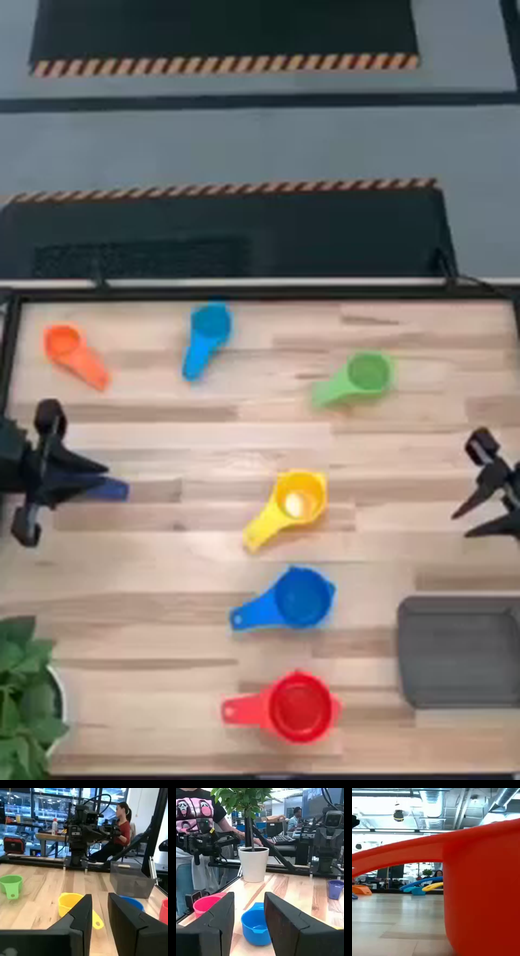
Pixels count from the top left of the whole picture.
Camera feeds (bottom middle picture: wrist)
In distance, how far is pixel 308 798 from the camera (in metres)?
1.345

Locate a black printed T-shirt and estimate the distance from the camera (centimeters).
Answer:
(189, 816), 82.3 centimeters

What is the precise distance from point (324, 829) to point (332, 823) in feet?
0.135

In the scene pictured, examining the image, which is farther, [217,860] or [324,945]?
[217,860]

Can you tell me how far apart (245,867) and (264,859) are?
0.282ft

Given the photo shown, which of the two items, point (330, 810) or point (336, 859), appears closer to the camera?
point (330, 810)

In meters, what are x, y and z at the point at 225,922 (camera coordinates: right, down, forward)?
(-0.015, 0.022, 0.064)

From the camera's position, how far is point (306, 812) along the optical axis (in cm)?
140.9

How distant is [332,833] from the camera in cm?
54.6

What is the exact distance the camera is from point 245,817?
629 mm

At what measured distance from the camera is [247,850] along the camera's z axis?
0.705 metres

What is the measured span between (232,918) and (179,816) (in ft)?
2.991

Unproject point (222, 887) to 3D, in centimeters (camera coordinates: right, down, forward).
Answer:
(-15.2, 6.4, 60.6)

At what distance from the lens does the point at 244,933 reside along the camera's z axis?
1.058ft

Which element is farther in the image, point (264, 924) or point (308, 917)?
point (264, 924)

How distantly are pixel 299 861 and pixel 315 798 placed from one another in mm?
486

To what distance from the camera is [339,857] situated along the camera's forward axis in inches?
28.03

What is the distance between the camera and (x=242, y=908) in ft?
1.539
